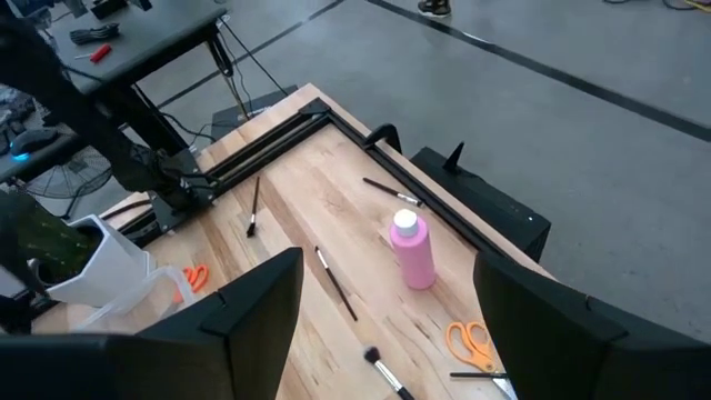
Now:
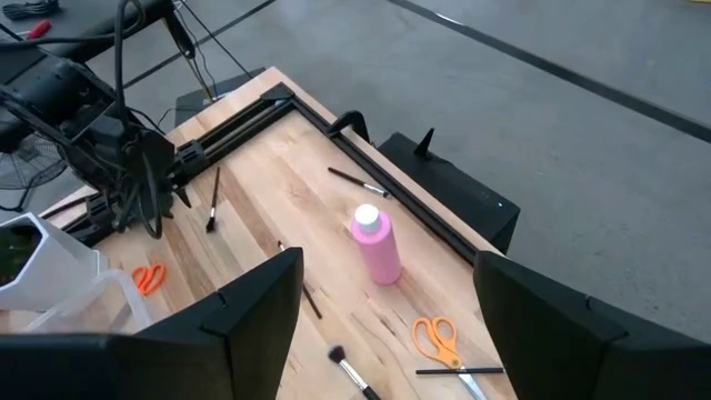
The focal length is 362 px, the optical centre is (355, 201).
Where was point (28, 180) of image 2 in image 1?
[75, 190]
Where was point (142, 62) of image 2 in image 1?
[184, 80]
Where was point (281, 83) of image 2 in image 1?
[318, 99]
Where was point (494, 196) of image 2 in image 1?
[524, 210]
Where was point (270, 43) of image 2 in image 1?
[301, 62]
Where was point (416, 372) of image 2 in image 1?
[450, 375]
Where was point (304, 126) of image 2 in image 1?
[340, 138]
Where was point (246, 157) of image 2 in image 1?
[283, 167]
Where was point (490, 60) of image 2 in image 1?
[518, 77]
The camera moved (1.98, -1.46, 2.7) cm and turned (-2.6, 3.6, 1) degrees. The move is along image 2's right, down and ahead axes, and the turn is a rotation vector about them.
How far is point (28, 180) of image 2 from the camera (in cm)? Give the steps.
Match in image 1: (75, 190)
Lens distortion: small
Corrected for the turn = (75, 190) rotated by (2.6, -3.6, -1) degrees = (36, 178)
Shift in x = 36 − 28 = 8 px, too small to triangulate
Depth ≈ 209.6 cm
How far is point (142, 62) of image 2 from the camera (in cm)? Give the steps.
Match in image 1: (184, 80)
Lens distortion: small
Corrected for the turn = (184, 80) rotated by (2.6, -3.6, -1) degrees = (150, 60)
Shift in x = 150 − 142 = 8 px, too small to triangulate
Depth ≈ 274.6 cm
